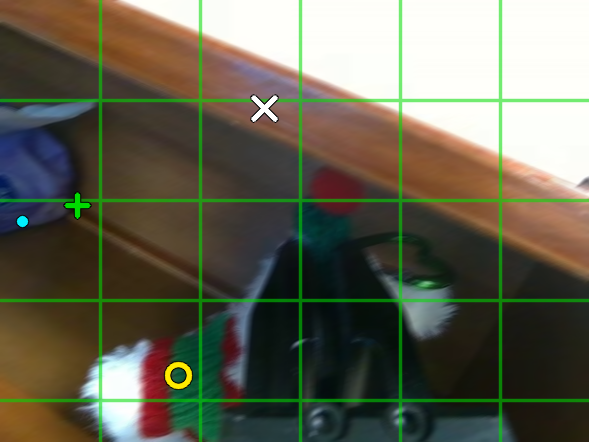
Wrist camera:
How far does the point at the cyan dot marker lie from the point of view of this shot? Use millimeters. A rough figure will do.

260

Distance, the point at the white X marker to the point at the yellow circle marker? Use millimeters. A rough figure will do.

91

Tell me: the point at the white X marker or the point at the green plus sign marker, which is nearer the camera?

point at the white X marker

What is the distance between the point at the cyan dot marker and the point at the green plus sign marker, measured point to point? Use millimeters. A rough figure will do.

55

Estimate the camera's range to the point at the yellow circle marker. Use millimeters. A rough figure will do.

119

